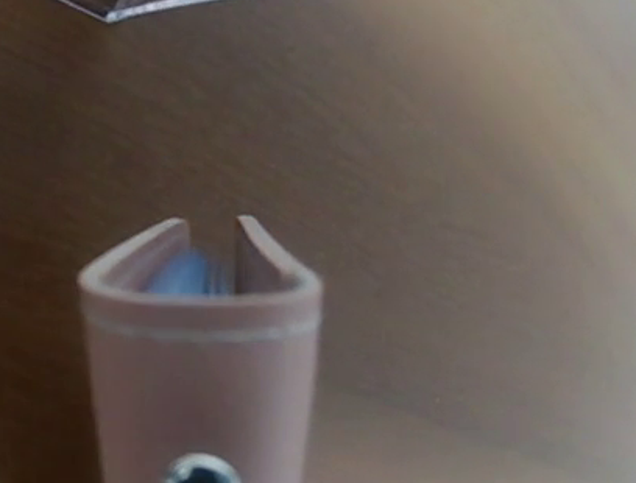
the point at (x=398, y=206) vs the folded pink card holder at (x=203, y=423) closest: folded pink card holder at (x=203, y=423)
